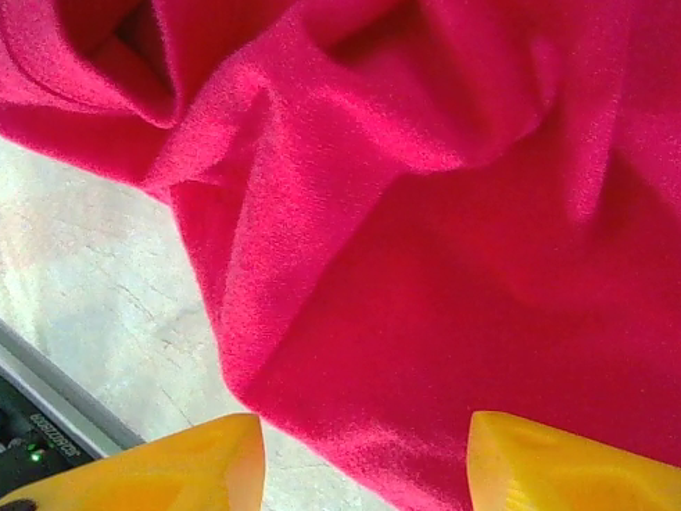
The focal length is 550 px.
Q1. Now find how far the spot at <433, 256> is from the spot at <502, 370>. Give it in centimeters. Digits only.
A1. 3.4

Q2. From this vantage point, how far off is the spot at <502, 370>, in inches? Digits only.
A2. 5.5

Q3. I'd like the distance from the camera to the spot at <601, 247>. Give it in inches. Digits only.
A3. 5.0

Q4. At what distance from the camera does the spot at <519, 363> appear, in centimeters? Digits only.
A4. 13.8

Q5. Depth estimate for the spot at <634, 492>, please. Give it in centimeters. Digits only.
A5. 6.7

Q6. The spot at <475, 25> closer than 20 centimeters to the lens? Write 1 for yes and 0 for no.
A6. 1

